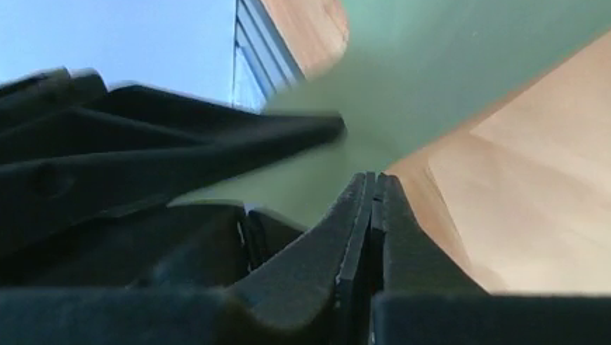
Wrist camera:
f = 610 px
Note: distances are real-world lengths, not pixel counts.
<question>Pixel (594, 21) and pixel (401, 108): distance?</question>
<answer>Looks like 76 millimetres.</answer>
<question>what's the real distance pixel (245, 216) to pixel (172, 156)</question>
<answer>About 29 millimetres apart.</answer>
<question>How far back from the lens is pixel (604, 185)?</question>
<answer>Depth: 207 millimetres.</answer>
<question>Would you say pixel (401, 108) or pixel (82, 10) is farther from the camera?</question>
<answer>pixel (82, 10)</answer>
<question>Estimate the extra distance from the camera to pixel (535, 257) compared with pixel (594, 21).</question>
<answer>Estimated 59 millimetres.</answer>
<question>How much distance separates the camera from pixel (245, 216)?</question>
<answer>Close to 183 millimetres.</answer>
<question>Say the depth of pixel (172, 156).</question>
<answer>The depth is 169 millimetres.</answer>
